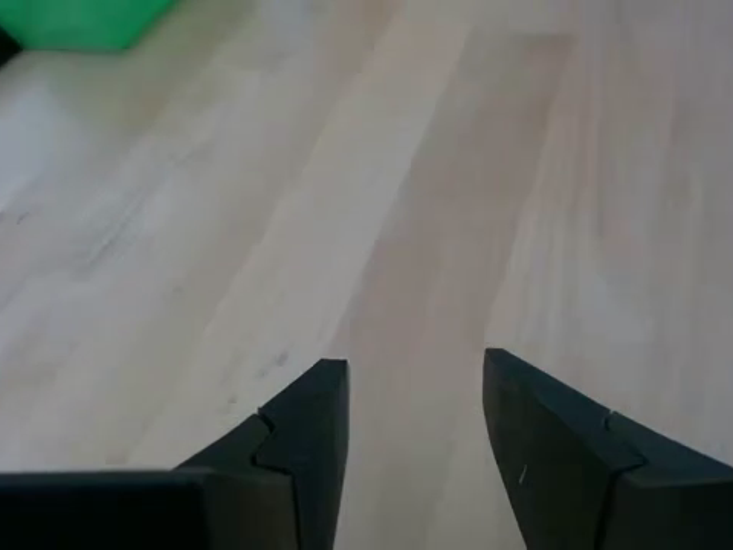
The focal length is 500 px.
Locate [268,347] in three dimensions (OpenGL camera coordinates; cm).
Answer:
(-3.2, -2.4, -16.1)

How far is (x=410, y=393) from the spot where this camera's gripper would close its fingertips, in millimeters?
36

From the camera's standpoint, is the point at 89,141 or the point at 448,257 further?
the point at 89,141

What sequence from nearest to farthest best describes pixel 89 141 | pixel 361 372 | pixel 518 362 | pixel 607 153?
pixel 518 362 < pixel 361 372 < pixel 607 153 < pixel 89 141

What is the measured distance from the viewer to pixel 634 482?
55 mm

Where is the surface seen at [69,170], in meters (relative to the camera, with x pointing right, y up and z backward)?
(-0.145, 0.051, -0.240)

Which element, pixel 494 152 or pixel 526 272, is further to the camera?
pixel 494 152

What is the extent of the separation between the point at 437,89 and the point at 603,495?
19.5 centimetres

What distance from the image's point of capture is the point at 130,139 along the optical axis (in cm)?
24.6

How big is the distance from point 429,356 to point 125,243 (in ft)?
0.444

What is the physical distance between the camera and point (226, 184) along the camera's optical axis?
0.212 m

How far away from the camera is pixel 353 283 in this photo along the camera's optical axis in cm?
16.9

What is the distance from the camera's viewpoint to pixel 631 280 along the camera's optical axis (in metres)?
0.150

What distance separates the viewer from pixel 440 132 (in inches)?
8.04

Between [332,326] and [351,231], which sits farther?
[351,231]

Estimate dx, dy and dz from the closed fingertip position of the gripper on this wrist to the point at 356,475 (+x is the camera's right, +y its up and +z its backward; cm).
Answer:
(-1.3, -3.4, -2.3)

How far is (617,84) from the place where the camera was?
200mm

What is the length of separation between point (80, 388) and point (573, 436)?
0.526ft

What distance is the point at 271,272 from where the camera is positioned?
0.179 metres

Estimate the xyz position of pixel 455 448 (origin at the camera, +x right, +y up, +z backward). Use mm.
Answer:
(24, -46, -131)

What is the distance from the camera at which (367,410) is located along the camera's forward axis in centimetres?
14.2

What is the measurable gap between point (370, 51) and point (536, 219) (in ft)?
0.440

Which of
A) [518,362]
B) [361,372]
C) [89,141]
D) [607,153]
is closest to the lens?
[518,362]

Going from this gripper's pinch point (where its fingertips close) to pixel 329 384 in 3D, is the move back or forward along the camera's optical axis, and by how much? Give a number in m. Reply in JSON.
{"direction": "back", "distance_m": 0.023}

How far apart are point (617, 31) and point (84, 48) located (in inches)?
11.78

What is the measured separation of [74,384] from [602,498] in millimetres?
168

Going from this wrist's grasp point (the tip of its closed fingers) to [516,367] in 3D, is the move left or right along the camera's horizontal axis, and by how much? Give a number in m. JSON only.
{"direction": "right", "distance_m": 0.019}
